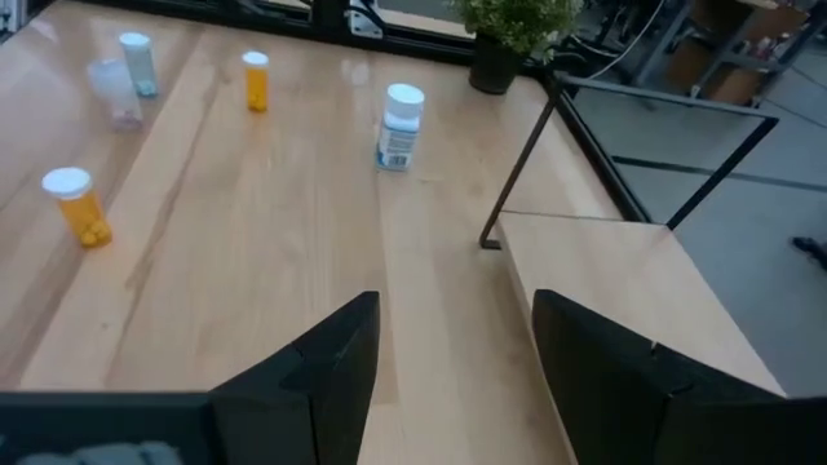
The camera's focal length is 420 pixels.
Drawing a vertical line through the bottle at pixel column 406, row 97, how many of the white cap at pixel column 67, row 181 and the bottle at pixel column 406, row 97 lie strictly to its left in the picture: none or one?
one
If the gripper swept sideways toward the white cap at pixel column 67, row 181, which of its sides, left or right, would the gripper reach first, as seen from the camera?
right
